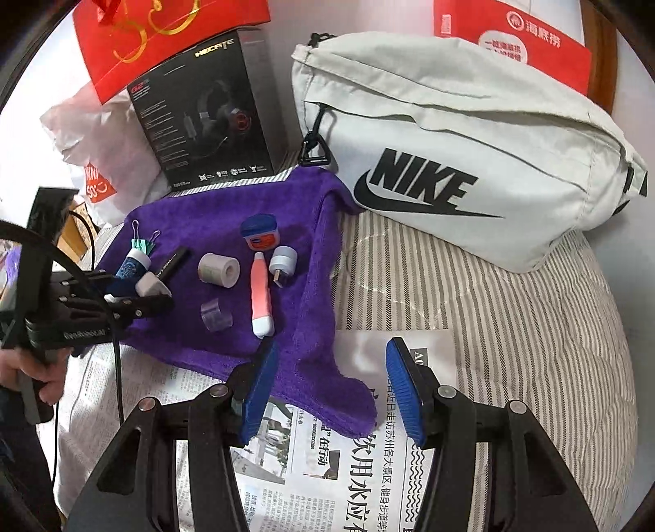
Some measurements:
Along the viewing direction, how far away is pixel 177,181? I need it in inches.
Close to 14.3 inches.
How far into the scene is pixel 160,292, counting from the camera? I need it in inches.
That's 7.9 inches.
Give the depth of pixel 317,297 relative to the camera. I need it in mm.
The camera is 178 millimetres from pixel 317,297.
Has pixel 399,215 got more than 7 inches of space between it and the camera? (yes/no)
Yes
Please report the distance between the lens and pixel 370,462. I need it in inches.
It's 5.2 inches away.
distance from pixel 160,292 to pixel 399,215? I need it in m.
Roughly 0.247 metres.
